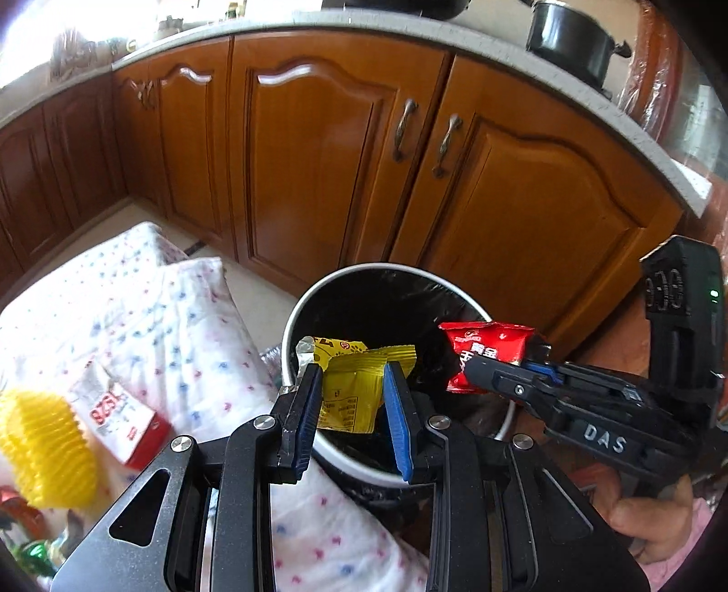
1. Estimate the camera's range to the black plastic bag at (334, 313). Use mm. Reply in plain English.
That's 267 mm.
2. How far apart are the spot at (212, 238) and the spot at (206, 174) in real space, point to point (mm)? Reply in plain English.
241 mm
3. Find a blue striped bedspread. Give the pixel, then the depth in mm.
No blue striped bedspread in view, so I can't say.
